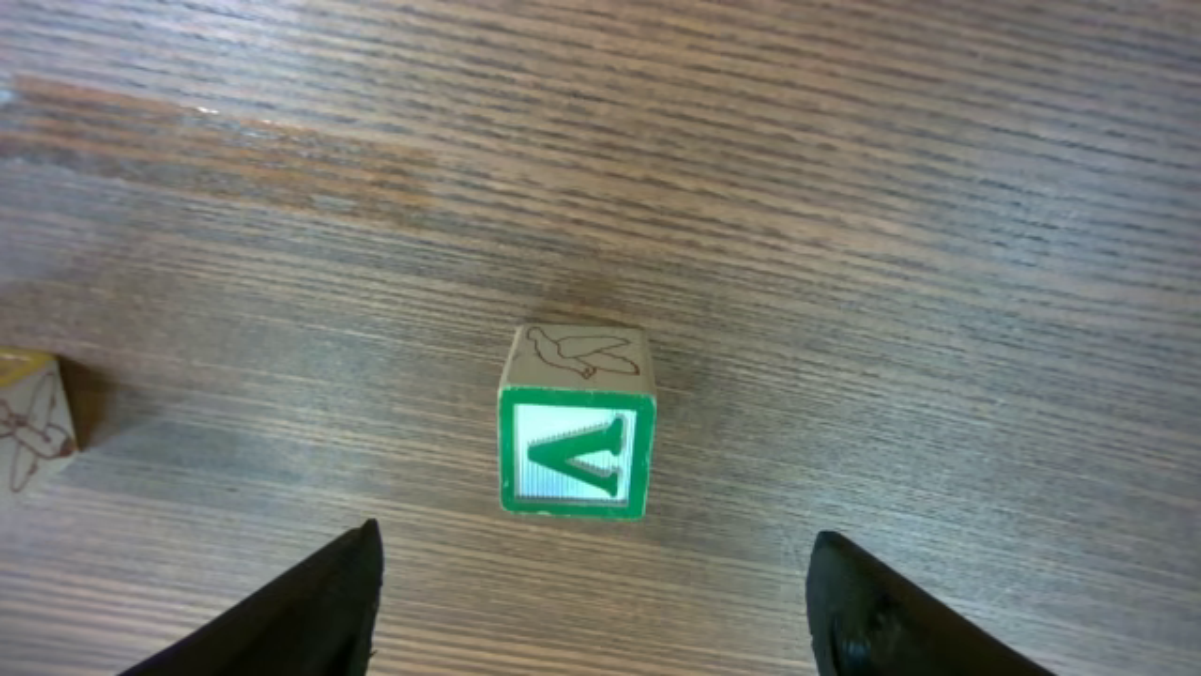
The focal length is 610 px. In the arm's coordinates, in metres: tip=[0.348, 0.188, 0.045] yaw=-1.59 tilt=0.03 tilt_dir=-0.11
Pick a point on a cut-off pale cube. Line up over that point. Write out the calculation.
Cut-off pale cube: pixel (29, 423)
Spot straight below the gripper: (594, 463)
Error right in the image ≈ -0.131 m
Error up in the image ≈ -0.005 m (measured parallel to the ground, though from here the point appears above the landing spot)
Image right, in the arm's axes = (cos(yaw), sin(yaw)) = (cos(-1.59), sin(-1.59)) = (-0.019, -1.000)
Image up, in the arm's axes = (-sin(yaw), cos(yaw)) = (1.000, -0.019)
Move = error right · image right + error up · image up = -0.131 · (-0.019, -1.000) + (-0.005) · (1.000, -0.019) = (-0.003, 0.131) m
Target = tip + move = (0.348, 0.188) + (-0.003, 0.131) = (0.345, 0.319) m
Length of the move = √((-0.003)² + 0.131²) = 0.131 m
Lined up before moving (within 0.02 m)? 0.131 ≥ 0.02, so no
